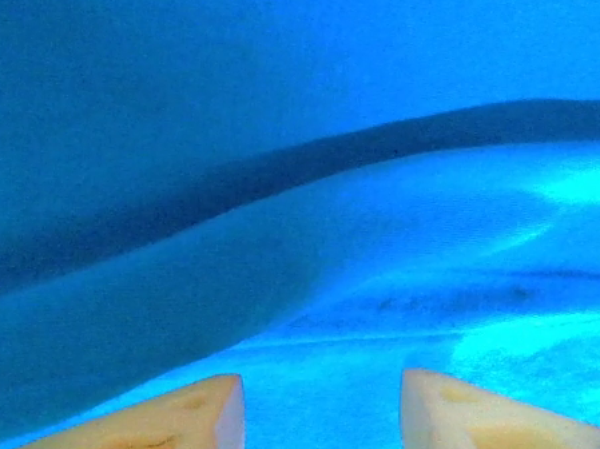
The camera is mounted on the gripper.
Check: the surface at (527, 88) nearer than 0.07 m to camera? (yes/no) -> No
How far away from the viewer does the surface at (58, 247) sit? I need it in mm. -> 108 mm
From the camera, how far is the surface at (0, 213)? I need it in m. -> 0.104 m
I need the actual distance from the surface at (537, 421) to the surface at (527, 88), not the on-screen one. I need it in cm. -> 9.3 cm
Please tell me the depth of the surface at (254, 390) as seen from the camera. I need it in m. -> 0.131 m
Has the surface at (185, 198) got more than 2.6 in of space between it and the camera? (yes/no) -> Yes
